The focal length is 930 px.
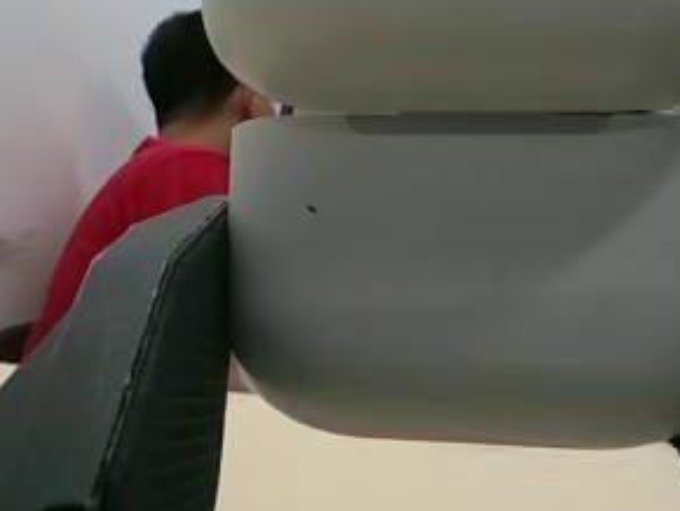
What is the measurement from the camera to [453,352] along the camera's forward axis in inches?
3.48

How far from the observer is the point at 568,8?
0.077m

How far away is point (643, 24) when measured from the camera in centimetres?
7.7

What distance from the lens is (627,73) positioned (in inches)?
3.17

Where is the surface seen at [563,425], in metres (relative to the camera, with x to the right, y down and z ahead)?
(0.021, 0.016, 0.089)

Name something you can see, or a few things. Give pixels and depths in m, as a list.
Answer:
- white case [484,198]: 0.087 m

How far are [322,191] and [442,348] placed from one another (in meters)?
0.019

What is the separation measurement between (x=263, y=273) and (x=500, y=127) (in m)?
0.027

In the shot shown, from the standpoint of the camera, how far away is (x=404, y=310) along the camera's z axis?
0.089 meters

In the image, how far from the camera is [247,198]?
94mm

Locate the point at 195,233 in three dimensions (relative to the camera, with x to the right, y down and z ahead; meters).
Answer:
(-0.014, -0.002, 0.091)

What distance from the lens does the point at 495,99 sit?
8.5 cm

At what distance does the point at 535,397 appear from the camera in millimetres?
88

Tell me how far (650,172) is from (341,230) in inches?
1.16

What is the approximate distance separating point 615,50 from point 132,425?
50 mm
